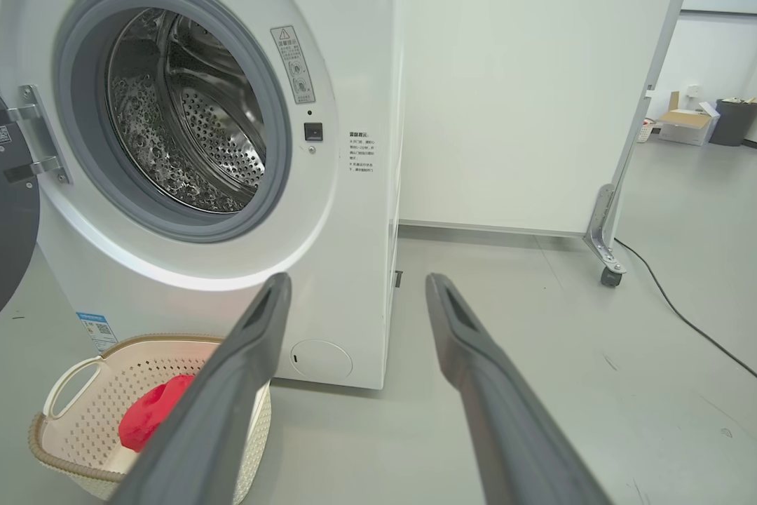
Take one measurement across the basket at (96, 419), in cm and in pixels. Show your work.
True size ≈ 21.9 cm
Edge pixels: (60, 471), (158, 335)
Apparent size = sqrt((158 - 60)^2 + (471 - 335)^2) = 168 px
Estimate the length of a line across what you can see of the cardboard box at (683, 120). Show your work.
True size ≈ 33.4 cm
Edge pixels: (664, 113), (713, 131)
Apparent size = sqrt((713 - 664)^2 + (131 - 113)^2) = 52 px
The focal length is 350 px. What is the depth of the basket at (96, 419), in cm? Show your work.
Distance = focal length * true size / apparent size = 350 * 21.9 / 168 = 45.6 cm
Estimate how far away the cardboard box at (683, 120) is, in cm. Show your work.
Distance = focal length * true size / apparent size = 350 * 33.4 / 52 = 224.8 cm
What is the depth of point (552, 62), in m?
0.80
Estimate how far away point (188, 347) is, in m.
0.56
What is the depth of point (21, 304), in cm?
87.5
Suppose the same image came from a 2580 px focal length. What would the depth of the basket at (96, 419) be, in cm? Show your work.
Distance = focal length * true size / apparent size = 2580 * 21.9 / 168 = 336.3 cm
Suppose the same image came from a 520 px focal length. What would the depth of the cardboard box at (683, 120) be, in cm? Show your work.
Distance = focal length * true size / apparent size = 520 * 33.4 / 52 = 334.0 cm
